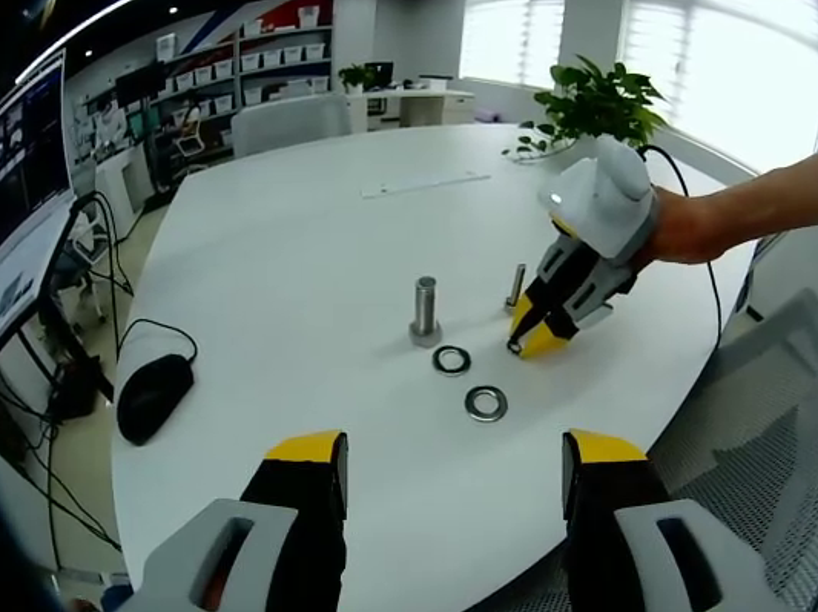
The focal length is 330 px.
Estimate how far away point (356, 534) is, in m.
0.172
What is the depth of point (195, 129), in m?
2.627
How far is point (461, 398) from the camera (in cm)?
27.0
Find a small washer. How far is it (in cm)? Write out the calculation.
Position in the image: (476, 393)
Opposite edges: (465, 403), (507, 403)
Apparent size = 507 - 465 = 42 px
Real size: about 3.6 cm
Distance = focal length * real size / apparent size = 330 * 3.6 / 42 = 28.3 cm
